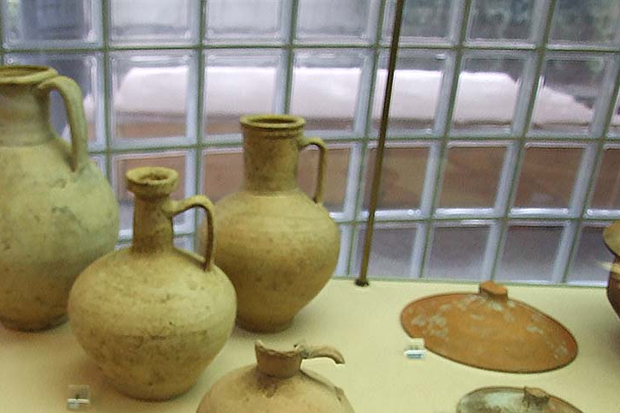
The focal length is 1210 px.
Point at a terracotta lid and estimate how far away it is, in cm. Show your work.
Location: (490, 330)
Endpoints: (402, 313), (577, 350)
Apparent span = √((577 − 402)² + (350 − 313)²) = 179 px
True span ≈ 22.2 cm
Depth = focal length × true span / apparent span = 1210 × 22.2 / 179 = 150.1 cm
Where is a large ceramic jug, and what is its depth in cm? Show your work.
Location: (23, 203)
Endpoints: (15, 326), (31, 66)
Apparent span = √((31 − 15)² + (326 − 66)²) = 260 px
True span ≈ 30.8 cm
Depth = focal length × true span / apparent span = 1210 × 30.8 / 260 = 143.3 cm
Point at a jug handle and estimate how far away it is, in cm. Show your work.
Location: (72, 116)
Endpoints: (60, 75), (83, 166)
Apparent span = √((83 − 60)² + (166 − 75)²) = 94 px
True span ≈ 11.0 cm
Depth = focal length × true span / apparent span = 1210 × 11.0 / 94 = 141.6 cm
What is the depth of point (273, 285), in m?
1.45
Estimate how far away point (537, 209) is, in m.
1.92
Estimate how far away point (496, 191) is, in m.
1.91
